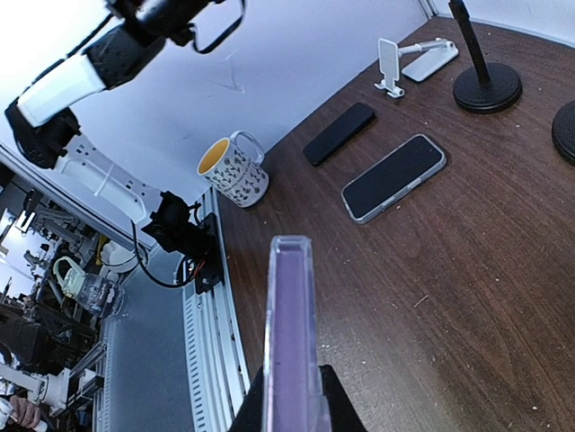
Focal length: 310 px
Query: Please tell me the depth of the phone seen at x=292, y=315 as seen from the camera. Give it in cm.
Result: 7.9 cm
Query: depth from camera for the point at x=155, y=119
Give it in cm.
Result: 62.7 cm
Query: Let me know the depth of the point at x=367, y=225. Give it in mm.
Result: 394 mm
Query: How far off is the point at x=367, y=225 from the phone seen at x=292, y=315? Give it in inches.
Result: 13.0 in
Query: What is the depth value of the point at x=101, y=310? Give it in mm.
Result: 714 mm
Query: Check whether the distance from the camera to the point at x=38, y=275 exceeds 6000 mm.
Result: no
